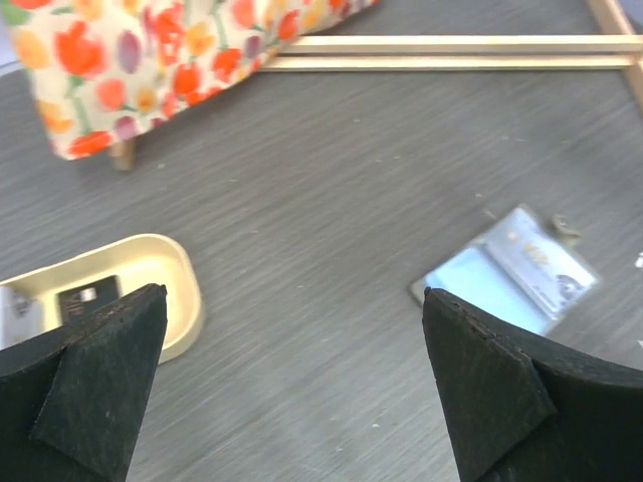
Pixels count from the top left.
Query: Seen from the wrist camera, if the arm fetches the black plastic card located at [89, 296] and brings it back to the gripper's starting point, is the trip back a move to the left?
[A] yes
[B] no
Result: [B]
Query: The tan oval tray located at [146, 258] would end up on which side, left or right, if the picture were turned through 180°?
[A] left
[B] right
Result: [B]
